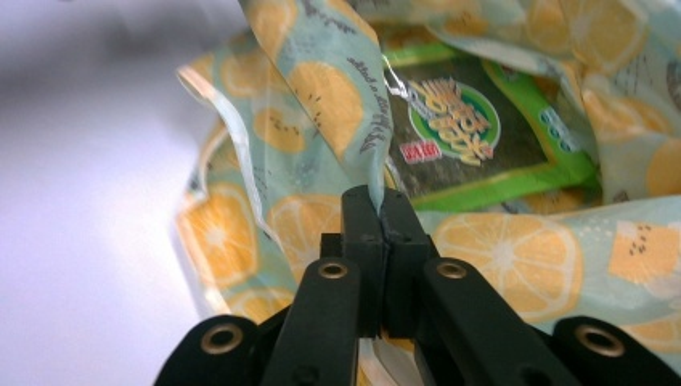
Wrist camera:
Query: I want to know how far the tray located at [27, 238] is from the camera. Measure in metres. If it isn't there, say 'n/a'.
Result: n/a
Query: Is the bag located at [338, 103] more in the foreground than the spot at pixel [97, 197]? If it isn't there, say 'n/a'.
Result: Yes.
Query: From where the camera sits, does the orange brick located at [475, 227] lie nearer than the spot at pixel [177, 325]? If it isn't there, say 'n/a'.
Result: n/a
